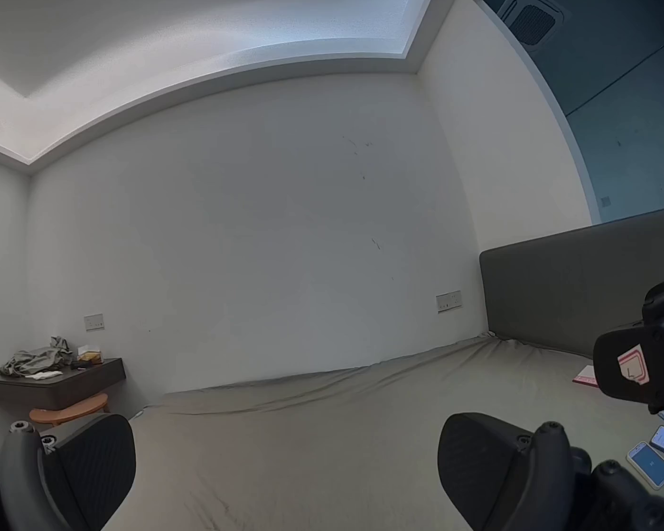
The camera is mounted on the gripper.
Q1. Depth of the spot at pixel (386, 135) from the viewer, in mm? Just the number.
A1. 1573

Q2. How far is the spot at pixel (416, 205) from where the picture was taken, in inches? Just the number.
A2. 61

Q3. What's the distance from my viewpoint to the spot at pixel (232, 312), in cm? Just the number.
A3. 136

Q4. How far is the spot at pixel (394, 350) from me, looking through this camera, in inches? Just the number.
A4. 57

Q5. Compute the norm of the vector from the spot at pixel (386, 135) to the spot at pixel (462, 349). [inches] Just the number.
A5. 52

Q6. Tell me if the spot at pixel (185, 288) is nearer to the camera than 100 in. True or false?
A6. True.

